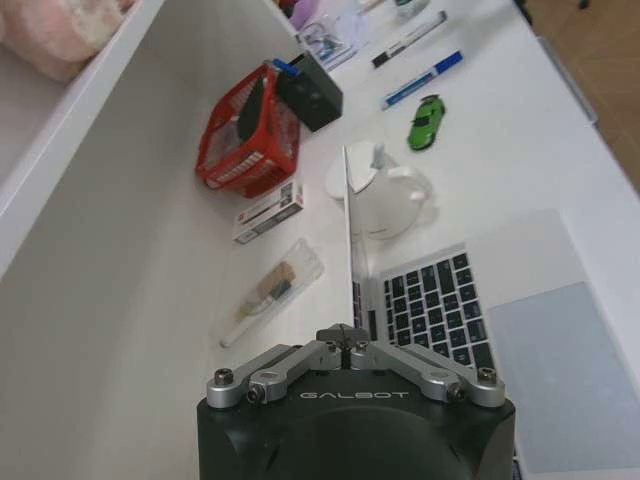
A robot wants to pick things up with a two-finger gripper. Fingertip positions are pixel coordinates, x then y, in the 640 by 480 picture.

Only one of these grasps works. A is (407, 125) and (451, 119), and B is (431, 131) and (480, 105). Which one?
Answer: A

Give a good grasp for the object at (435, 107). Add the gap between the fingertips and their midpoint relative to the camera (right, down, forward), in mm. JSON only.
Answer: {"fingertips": [[406, 124], [452, 121]], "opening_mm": 78, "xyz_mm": [151, -175, 558]}

